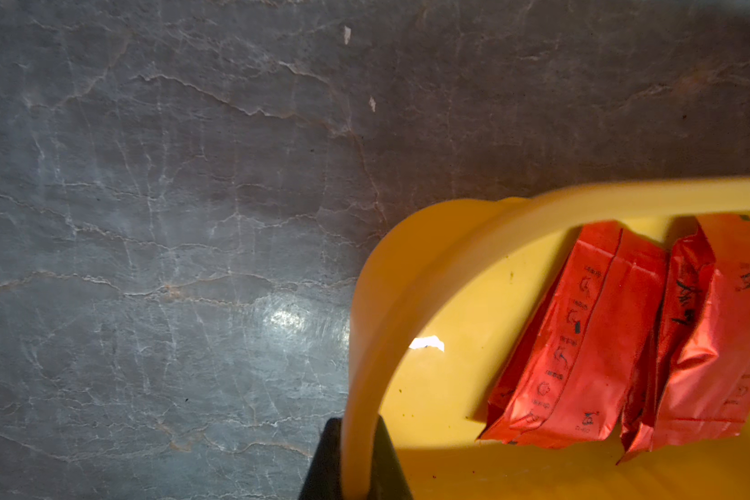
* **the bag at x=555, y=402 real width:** 5 centimeters.
